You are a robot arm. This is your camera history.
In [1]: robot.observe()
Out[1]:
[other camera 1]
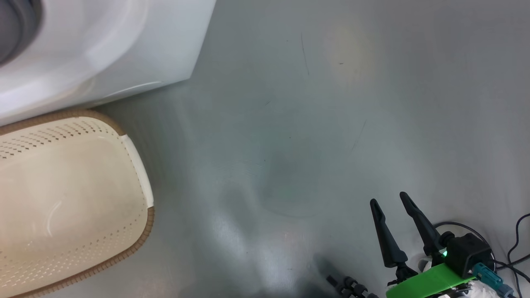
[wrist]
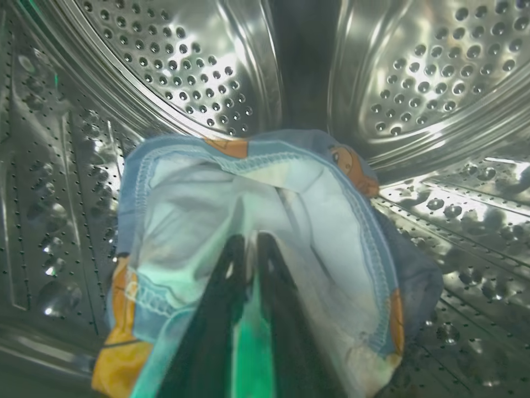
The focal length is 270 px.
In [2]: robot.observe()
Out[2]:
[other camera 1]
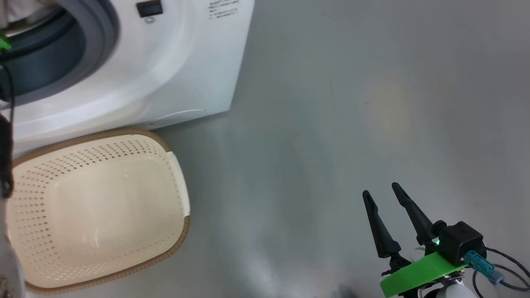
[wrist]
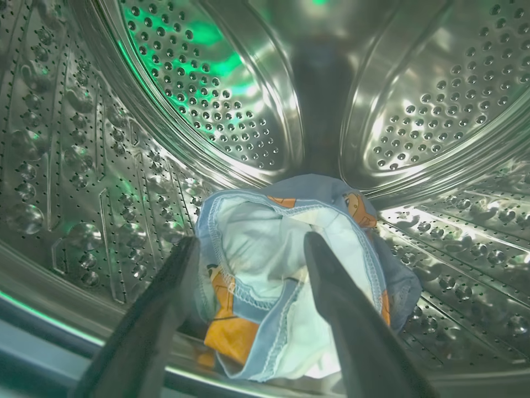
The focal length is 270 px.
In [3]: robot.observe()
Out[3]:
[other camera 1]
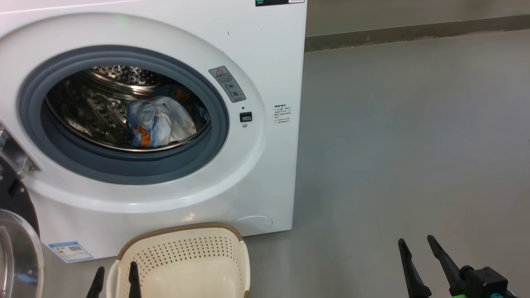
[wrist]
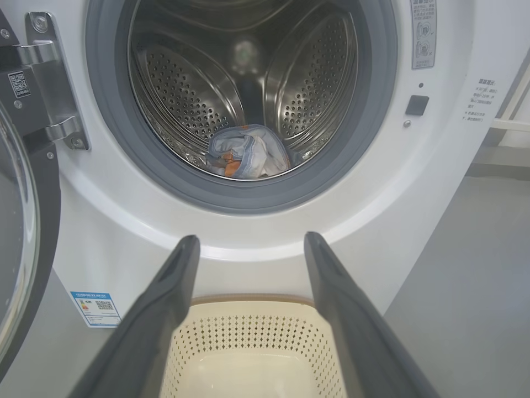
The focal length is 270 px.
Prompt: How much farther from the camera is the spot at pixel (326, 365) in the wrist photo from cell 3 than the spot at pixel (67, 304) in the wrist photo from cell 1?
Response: 10.9 inches

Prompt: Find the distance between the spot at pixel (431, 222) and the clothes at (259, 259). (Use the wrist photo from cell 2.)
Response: 9.5 inches

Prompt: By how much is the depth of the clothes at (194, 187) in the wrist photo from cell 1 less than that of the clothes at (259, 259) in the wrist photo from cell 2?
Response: 1.8 inches

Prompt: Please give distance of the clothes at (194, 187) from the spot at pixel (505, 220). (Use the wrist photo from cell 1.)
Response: 9.0 inches

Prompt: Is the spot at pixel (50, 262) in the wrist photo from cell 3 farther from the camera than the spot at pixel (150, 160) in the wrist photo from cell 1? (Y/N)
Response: Y

